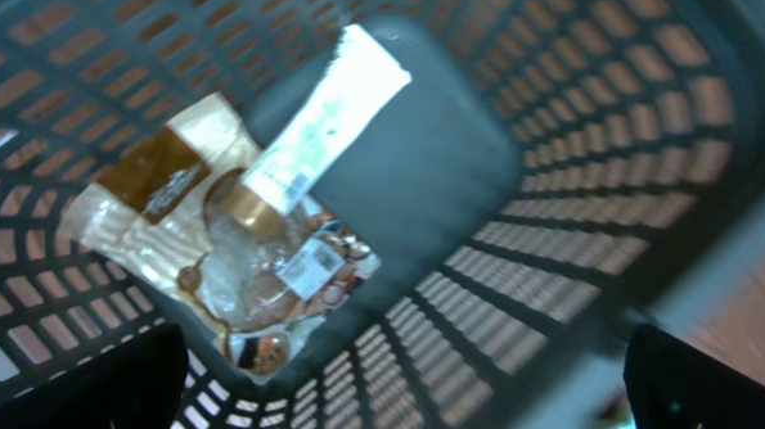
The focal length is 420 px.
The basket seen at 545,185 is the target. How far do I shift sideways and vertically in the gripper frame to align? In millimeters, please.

129 millimeters right / 80 millimeters down.

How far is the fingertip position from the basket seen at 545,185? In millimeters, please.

About 307 millimeters.

